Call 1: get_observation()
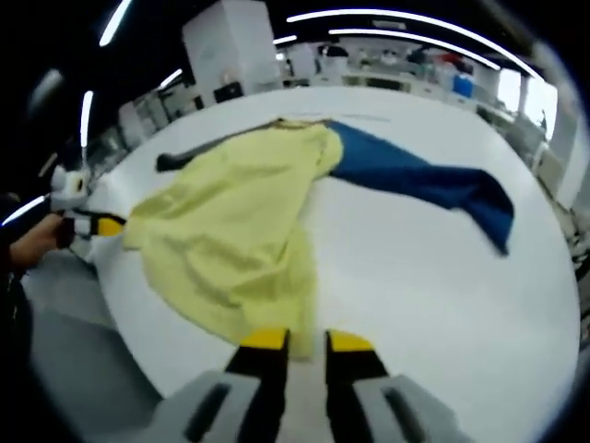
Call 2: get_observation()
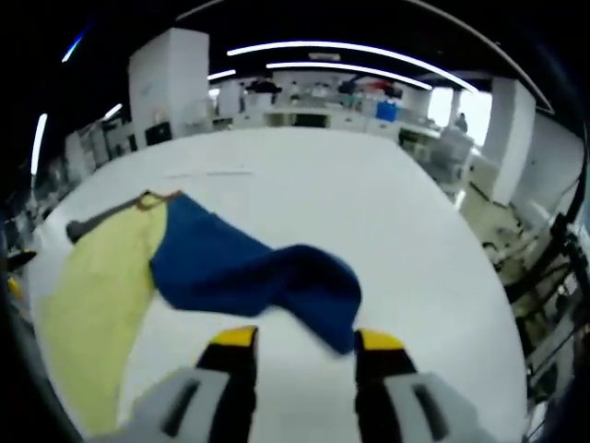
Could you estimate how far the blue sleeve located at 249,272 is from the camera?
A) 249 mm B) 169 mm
B
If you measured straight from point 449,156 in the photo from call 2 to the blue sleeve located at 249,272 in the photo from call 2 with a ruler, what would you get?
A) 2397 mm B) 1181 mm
A
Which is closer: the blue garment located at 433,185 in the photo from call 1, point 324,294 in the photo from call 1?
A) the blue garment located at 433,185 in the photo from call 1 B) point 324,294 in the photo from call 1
B
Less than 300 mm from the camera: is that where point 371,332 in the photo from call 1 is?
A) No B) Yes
B
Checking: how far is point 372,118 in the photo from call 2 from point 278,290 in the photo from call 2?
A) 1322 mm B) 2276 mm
B
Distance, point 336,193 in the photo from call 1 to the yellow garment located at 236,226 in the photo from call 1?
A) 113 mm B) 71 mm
A
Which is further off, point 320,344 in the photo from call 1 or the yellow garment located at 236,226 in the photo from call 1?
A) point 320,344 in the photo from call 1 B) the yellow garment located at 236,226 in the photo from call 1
B
